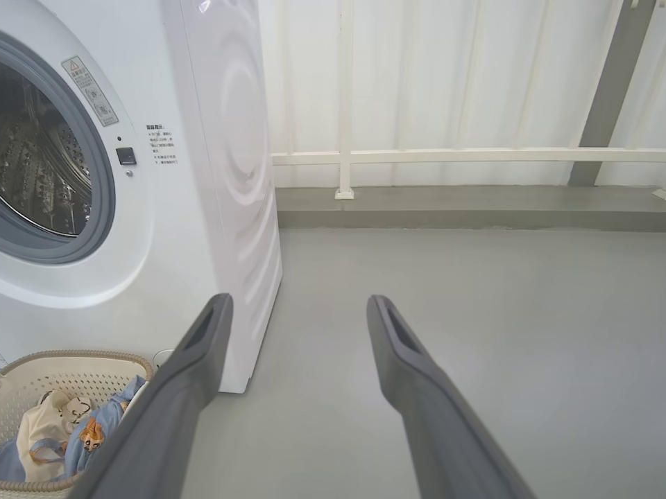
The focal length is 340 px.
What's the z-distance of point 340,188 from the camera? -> About 54.6 inches
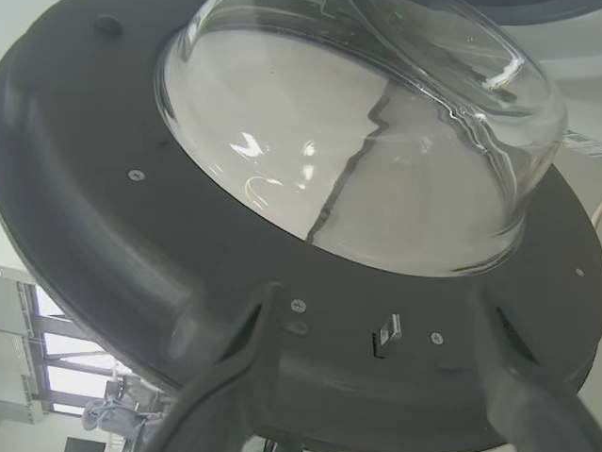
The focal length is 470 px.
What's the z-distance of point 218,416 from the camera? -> About 2.9 inches
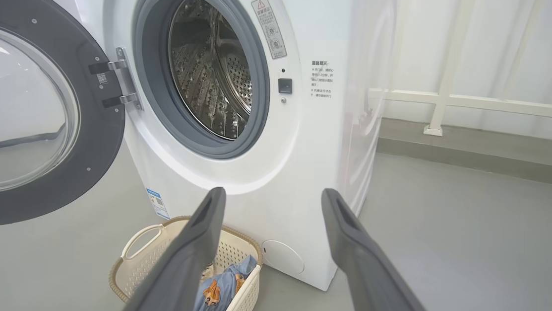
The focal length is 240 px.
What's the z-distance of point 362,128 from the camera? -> About 19.0 inches
